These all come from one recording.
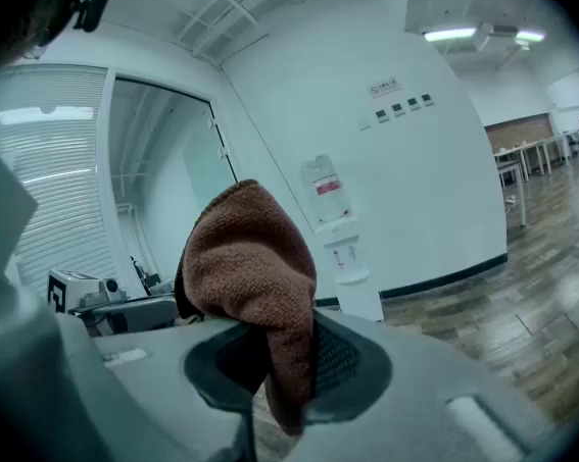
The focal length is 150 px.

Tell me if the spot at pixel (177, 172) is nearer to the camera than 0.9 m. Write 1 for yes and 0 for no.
0
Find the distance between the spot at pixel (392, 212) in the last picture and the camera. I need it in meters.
Roughly 1.01 m
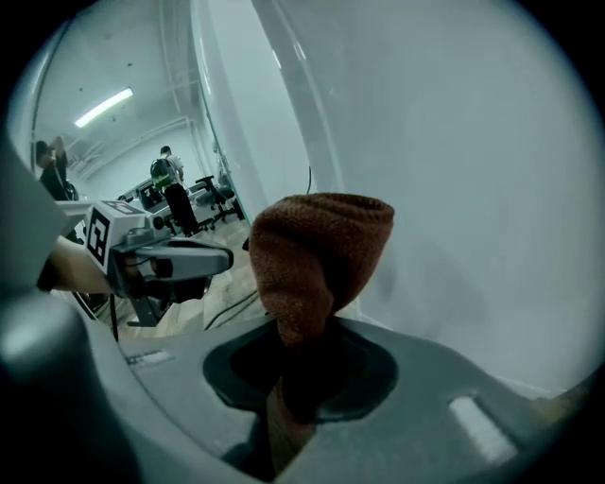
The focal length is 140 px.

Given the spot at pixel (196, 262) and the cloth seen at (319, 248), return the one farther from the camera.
The spot at pixel (196, 262)
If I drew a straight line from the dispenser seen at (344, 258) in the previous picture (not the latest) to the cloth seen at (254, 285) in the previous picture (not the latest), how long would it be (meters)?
Roughly 1.01 m
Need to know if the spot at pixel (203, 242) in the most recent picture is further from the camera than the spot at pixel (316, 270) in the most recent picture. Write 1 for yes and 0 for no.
1
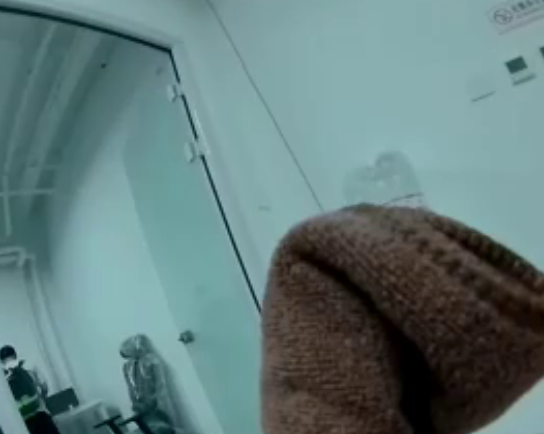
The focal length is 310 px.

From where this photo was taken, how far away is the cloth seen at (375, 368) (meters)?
Roughly 0.06 m
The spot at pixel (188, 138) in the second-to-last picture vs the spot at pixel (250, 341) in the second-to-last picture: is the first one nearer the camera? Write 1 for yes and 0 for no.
0
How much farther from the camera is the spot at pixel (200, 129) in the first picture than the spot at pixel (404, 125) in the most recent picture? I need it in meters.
0.23 m
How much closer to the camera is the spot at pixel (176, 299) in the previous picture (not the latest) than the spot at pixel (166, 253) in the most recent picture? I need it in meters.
1.67 m
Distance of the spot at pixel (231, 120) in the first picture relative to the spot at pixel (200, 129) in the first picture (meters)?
Roughly 0.40 m
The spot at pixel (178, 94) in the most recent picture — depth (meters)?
Roughly 1.50 m
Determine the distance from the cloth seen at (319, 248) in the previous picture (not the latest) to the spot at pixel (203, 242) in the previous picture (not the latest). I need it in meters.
Roughly 0.17 m
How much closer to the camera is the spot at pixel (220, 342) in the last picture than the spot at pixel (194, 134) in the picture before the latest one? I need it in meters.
1.28 m
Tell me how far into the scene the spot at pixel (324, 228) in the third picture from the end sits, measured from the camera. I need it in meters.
Roughly 0.97 m
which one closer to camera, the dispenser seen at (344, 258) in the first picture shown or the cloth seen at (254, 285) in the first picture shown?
The cloth
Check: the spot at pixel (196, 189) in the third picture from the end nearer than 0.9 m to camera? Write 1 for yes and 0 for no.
0
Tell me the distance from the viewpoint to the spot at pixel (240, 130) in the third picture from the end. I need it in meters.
Roughly 1.33 m
